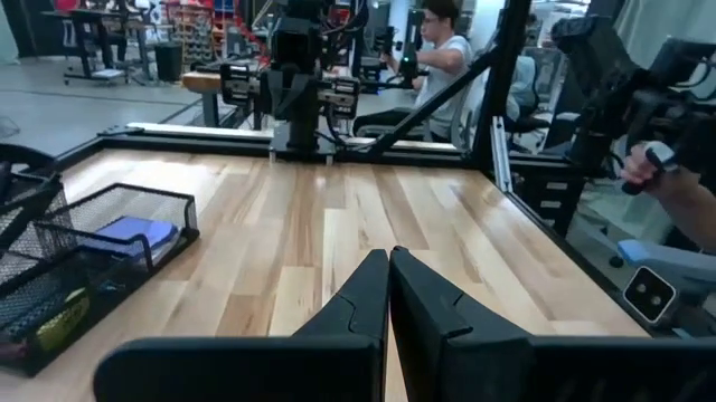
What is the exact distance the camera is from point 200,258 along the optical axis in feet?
1.259

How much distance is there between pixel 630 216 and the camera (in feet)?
7.503

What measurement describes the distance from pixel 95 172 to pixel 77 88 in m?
4.696

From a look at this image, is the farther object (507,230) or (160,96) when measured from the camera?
(160,96)

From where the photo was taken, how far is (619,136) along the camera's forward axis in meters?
0.656

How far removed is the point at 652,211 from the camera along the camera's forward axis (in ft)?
7.101

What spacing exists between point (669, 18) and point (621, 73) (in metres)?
2.125

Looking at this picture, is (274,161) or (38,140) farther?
(38,140)

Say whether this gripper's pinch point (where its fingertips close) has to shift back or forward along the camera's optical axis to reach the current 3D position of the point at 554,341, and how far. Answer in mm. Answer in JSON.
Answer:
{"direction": "back", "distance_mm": 74}

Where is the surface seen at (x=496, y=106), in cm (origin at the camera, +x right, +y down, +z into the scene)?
(25.5, -18.4, 67.9)

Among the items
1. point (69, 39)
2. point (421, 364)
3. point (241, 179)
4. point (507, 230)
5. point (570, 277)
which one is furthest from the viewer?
point (69, 39)

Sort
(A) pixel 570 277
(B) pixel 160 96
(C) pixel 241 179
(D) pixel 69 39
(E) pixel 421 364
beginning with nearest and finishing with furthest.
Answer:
(E) pixel 421 364, (A) pixel 570 277, (C) pixel 241 179, (B) pixel 160 96, (D) pixel 69 39

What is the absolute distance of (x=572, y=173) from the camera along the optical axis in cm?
73.1

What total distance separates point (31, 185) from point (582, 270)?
1.830ft

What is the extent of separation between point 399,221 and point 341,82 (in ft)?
0.671

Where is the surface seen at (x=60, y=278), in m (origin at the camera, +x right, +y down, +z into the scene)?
(-0.258, 0.064, 0.308)

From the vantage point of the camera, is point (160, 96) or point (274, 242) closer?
point (274, 242)

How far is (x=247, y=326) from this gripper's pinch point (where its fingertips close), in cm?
23.8

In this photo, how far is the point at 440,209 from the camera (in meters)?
0.544

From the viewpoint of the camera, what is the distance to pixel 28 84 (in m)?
4.057

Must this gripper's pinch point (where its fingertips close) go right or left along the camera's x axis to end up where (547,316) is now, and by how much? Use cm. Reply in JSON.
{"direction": "right", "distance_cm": 17.1}

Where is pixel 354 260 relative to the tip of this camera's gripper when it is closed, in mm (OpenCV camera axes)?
(-17, 44, 297)

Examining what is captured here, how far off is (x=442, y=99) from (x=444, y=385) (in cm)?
66.3

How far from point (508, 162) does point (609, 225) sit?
7.200 feet

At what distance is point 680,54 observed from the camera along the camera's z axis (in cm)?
50.1

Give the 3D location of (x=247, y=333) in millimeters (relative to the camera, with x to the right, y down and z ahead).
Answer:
(-94, 107, 299)

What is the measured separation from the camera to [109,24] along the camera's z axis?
4.528m
